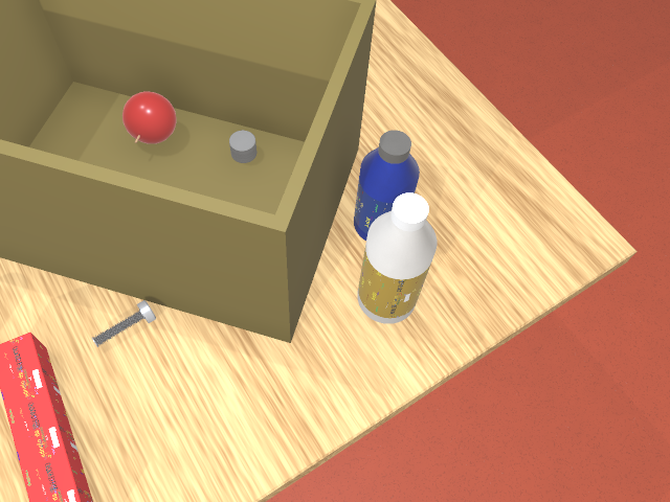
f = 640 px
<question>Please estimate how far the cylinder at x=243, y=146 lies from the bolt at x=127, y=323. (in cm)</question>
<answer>~23.8 centimetres.</answer>
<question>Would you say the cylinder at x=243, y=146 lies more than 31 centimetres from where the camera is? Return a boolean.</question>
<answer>True</answer>
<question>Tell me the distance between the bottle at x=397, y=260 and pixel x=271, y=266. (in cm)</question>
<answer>~11.3 centimetres.</answer>
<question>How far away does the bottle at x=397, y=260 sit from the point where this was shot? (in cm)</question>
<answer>~55.1 centimetres.</answer>
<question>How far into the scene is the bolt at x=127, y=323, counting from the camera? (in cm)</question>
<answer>~63.2 centimetres.</answer>
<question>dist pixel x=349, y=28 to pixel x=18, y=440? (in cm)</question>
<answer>~47.2 centimetres.</answer>
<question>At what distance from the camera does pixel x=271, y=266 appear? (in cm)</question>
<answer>~50.7 centimetres.</answer>
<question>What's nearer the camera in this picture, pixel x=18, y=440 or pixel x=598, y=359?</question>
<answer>Pixel x=18, y=440.</answer>
